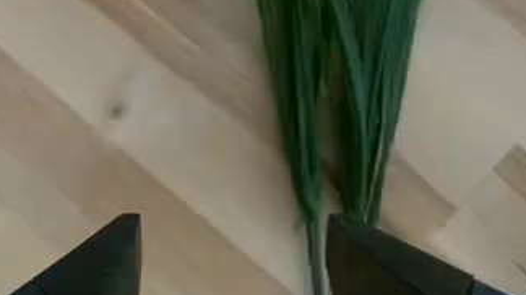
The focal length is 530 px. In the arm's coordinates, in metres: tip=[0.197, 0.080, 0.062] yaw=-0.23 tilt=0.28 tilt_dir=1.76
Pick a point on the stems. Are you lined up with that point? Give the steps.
Stems: pixel (367, 78)
Spot straight below the gripper: (253, 182)
Error right in the image ~ 0.036 m
Error up in the image ~ 0.035 m
Image right, in the arm's axes = (cos(yaw), sin(yaw)) = (cos(-0.23), sin(-0.23)) = (0.974, -0.228)
Image up, in the arm's axes = (-sin(yaw), cos(yaw)) = (0.228, 0.974)
Move = error right * image right + error up * image up = 0.036 * (0.974, -0.228) + 0.035 * (0.228, 0.974) = (0.043, 0.026) m
Goal = tip + move = (0.197, 0.080) + (0.043, 0.026) = (0.240, 0.106) m
Length of the move = sqrt(0.043**2 + 0.026**2) = 0.050 m
Lined up (within 0.02 m)? 0.050 >= 0.02, so no
